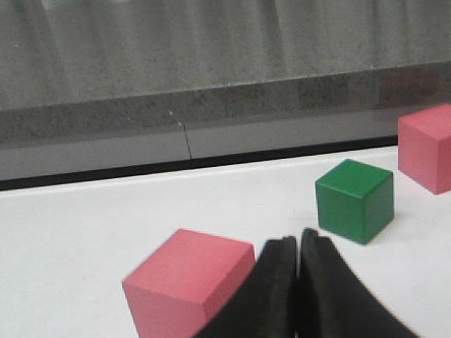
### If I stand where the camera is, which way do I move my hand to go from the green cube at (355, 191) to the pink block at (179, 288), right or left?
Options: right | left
left

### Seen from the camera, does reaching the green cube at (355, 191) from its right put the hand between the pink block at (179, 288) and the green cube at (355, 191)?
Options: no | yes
no

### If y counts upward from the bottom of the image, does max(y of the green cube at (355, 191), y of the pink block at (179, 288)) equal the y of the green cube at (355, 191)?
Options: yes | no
yes

